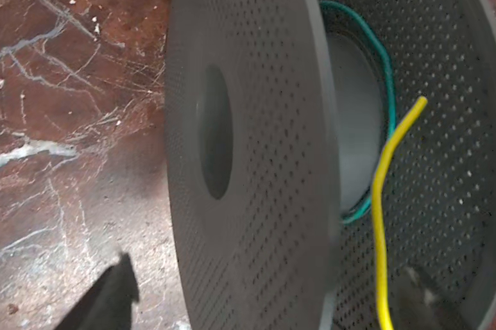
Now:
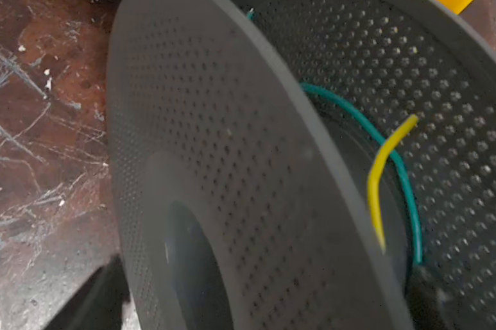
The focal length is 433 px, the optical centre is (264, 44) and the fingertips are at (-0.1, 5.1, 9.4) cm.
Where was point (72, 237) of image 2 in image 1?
[130, 149]
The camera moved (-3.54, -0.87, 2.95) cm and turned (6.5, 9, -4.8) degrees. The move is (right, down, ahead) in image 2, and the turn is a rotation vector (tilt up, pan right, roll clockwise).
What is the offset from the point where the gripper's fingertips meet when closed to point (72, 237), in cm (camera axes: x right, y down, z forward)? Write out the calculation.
In image 1: (130, 149)
Lens distortion: small, but non-square pixels can throw off triangulation
Estimated depth ~ 21.9 cm
Right of the camera ~ -9.7 cm
Down from the camera ~ 9.1 cm
From the fingertips = (right, down, depth) - fingertips = (-9.7, 9.1, 21.9) - (-0.1, 5.1, 9.4) = (-9.6, 4.0, 12.5) cm
If I closed now, would that point be between the fingertips? no
